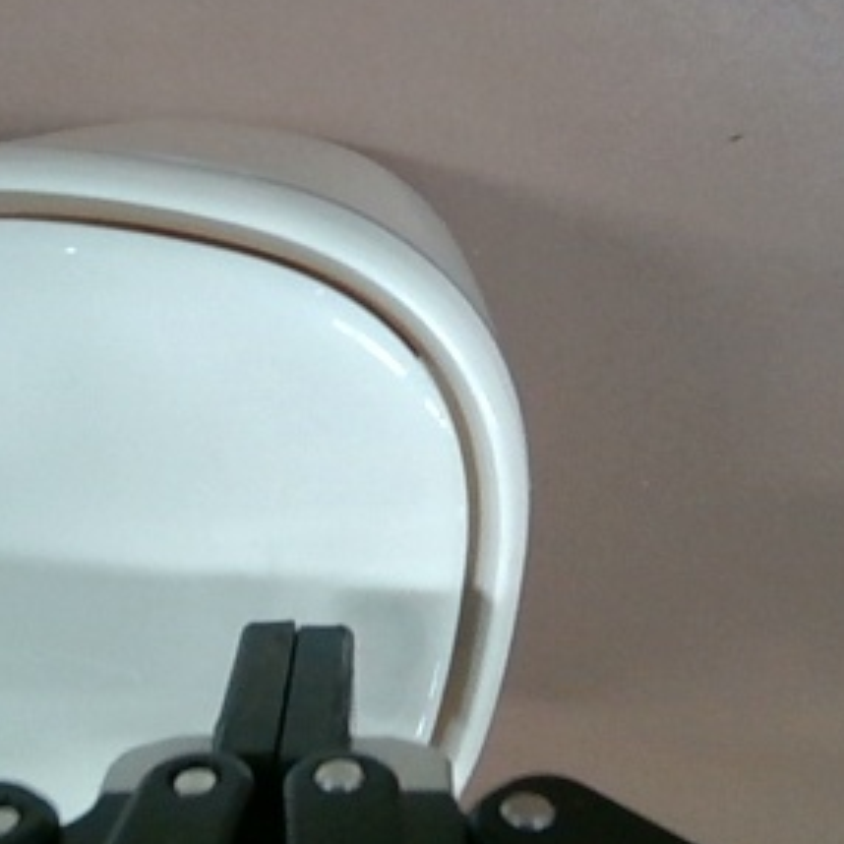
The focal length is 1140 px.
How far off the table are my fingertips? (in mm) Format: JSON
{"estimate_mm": 143}
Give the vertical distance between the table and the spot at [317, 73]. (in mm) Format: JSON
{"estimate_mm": 0}
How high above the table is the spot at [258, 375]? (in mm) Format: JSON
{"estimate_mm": 116}
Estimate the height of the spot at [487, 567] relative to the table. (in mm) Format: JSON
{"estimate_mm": 113}
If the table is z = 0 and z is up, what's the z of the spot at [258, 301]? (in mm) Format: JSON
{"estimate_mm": 117}
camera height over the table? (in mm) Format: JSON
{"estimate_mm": 281}
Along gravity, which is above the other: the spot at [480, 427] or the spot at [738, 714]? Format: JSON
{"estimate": "spot at [480, 427]"}
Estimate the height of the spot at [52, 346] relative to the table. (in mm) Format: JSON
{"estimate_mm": 116}
